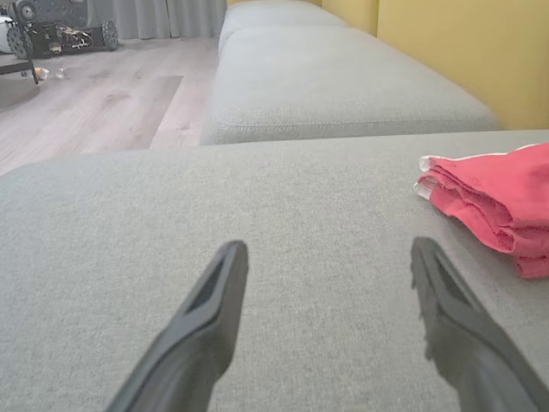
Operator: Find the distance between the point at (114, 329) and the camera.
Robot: About 0.278 m
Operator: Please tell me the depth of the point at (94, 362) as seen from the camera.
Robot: About 0.259 m
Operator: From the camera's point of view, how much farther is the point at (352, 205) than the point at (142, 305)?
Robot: About 0.086 m
